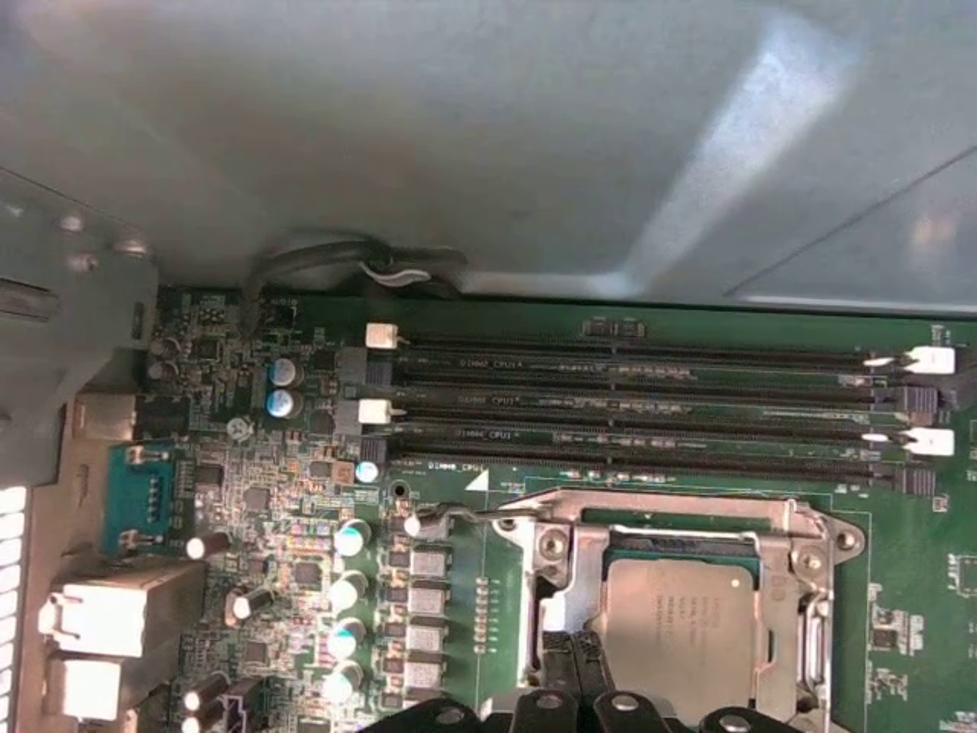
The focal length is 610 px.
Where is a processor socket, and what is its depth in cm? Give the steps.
Location: (710, 619)
Opposite edges: (522, 598), (830, 617)
Apparent size = √((830 - 522)² + (617 - 598)²) = 309 px
Actual size ≈ 8.2 cm
Distance = focal length × actual size / apparent size = 610 × 8.2 / 309 = 16.2 cm
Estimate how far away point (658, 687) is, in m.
0.161
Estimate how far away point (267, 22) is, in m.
0.062
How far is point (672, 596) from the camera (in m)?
0.162
